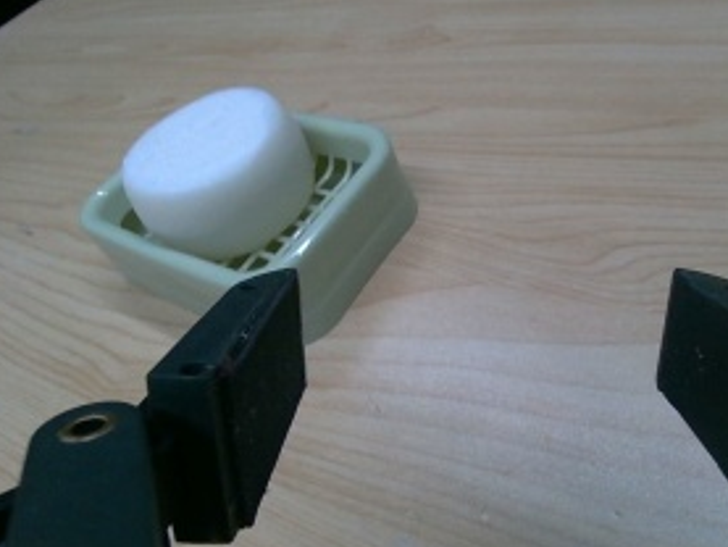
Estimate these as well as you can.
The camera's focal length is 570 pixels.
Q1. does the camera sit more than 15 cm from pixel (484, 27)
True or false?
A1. True

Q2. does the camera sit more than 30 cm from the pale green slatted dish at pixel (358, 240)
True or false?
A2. False

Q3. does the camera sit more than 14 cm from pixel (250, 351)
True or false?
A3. False

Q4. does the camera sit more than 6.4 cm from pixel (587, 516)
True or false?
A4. True

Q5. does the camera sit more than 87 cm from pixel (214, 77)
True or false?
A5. False

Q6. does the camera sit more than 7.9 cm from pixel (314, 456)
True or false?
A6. True

